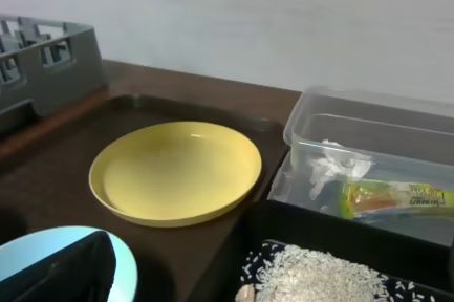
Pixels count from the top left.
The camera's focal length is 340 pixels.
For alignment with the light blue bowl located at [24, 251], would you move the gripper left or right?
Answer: left
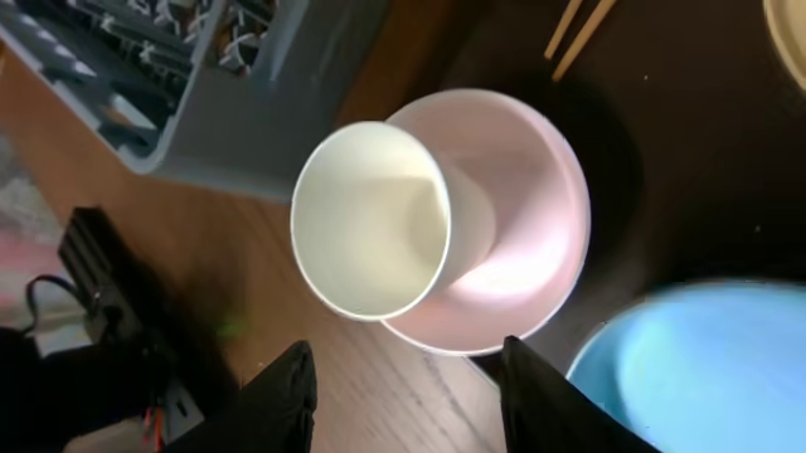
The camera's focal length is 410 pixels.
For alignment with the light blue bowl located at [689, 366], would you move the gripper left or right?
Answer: right
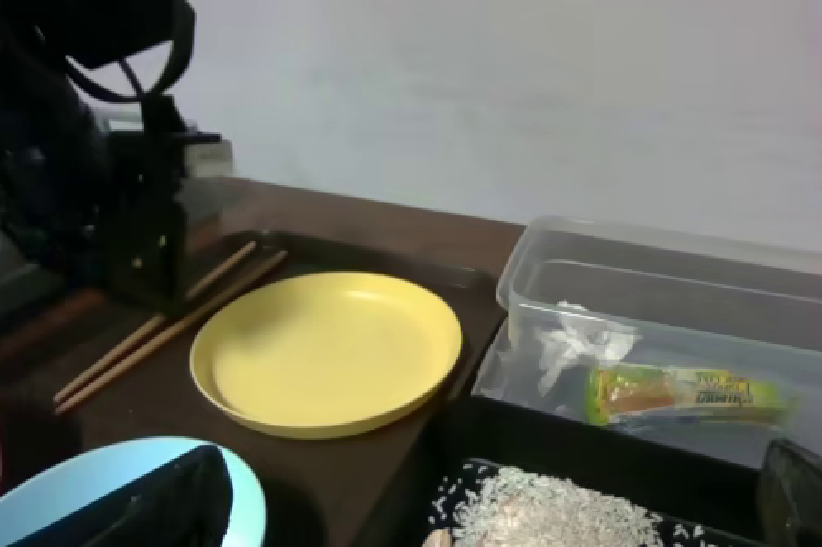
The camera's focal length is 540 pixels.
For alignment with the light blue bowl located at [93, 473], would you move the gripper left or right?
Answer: left
